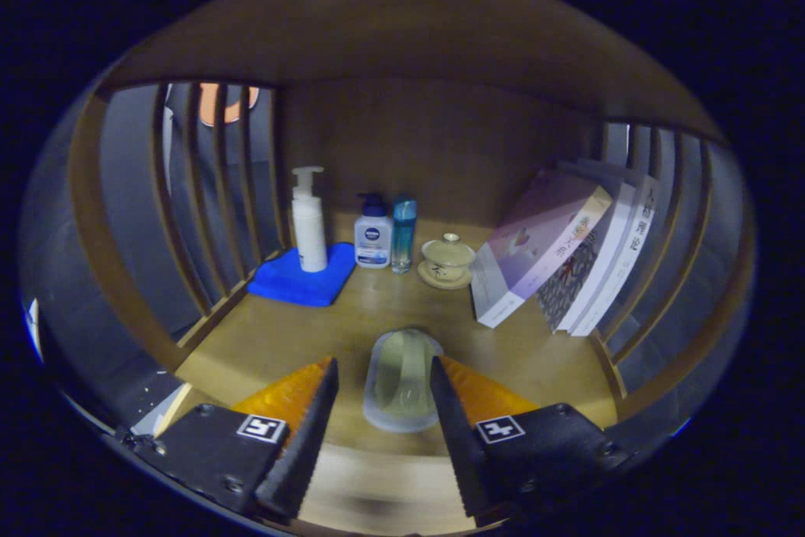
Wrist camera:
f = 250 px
[INFO] the small white bottle at column 374, row 224 width, estimated (mm): 59
[INFO] distance from camera to the blue cloth at column 281, row 282 (mm): 333
[INFO] Distance (the blue cloth at column 281, row 282, the small white bottle at column 374, row 224) (mm): 169
